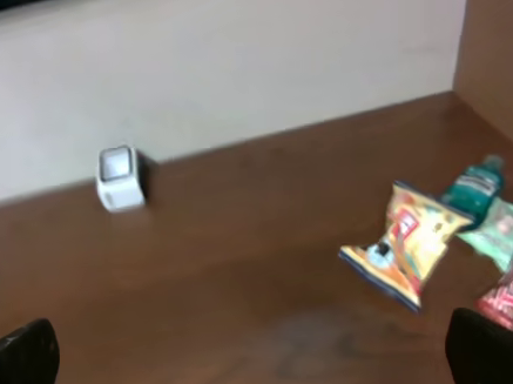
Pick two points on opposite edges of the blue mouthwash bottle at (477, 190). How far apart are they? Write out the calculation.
Physical span ≈ 7.1 cm
Endpoints: (460, 175), (491, 202)
Span in the image = √((491 - 460)² + (202 - 175)²) = 41 px
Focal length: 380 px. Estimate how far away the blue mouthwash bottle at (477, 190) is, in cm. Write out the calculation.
Distance from the camera = focal length · physical span / span in the image = 380 · 7.1 / 41 = 65.8 cm
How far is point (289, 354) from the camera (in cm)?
54.8
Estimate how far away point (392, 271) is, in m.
0.549
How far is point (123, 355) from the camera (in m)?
0.593
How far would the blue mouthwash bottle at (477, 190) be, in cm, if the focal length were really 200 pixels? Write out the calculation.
Distance from the camera = focal length · physical span / span in the image = 200 · 7.1 / 41 = 34.6 cm
